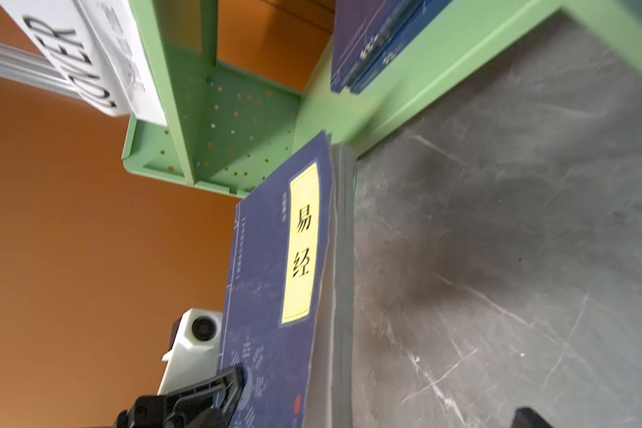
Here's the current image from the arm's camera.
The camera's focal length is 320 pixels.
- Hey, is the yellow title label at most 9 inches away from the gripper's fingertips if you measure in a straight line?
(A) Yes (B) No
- A
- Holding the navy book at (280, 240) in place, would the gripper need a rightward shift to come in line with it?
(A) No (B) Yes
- A
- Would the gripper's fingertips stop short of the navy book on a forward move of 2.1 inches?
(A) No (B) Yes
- B
